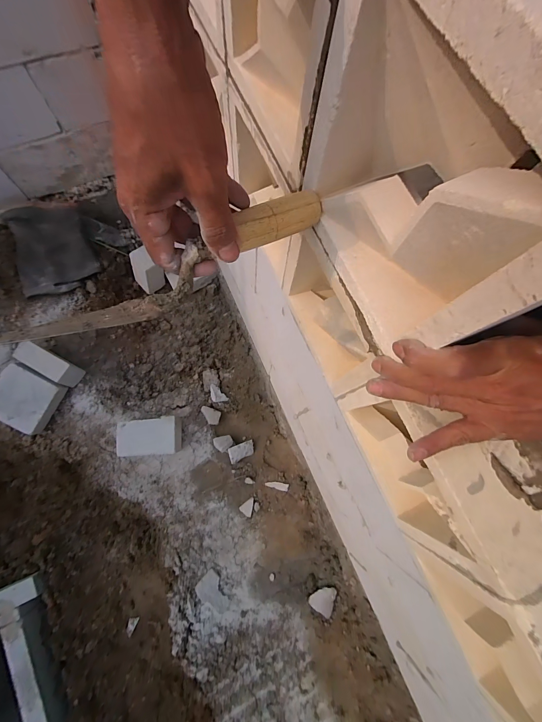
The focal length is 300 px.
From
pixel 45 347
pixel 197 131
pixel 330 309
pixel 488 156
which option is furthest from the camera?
pixel 45 347

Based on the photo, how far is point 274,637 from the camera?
0.84 m

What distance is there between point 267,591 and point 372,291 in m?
0.96

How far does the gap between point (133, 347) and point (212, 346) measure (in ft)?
0.99

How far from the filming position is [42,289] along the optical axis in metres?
1.07

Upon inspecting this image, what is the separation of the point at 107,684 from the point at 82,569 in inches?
13.43

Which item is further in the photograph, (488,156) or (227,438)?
(227,438)

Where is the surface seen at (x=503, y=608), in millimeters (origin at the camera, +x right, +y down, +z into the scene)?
(186, 199, 249)

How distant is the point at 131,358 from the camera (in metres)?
1.12

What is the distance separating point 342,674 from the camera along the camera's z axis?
839 millimetres

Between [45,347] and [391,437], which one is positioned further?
[45,347]

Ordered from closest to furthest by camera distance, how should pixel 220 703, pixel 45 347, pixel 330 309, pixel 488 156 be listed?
pixel 488 156, pixel 330 309, pixel 220 703, pixel 45 347

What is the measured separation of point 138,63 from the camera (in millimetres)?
142

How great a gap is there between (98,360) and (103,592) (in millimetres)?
795

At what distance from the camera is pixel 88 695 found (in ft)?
3.00

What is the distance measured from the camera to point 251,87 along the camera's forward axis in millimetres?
322

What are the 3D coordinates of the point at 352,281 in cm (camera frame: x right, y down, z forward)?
(7.2, -7.1, 27.6)

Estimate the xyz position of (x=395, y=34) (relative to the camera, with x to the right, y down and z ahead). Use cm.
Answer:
(6.9, -18.2, 17.4)

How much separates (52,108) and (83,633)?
1.64 metres

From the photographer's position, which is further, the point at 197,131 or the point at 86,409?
the point at 86,409

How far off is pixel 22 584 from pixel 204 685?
2.174 ft

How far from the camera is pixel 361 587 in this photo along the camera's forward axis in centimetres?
87.6

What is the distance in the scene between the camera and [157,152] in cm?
16.4
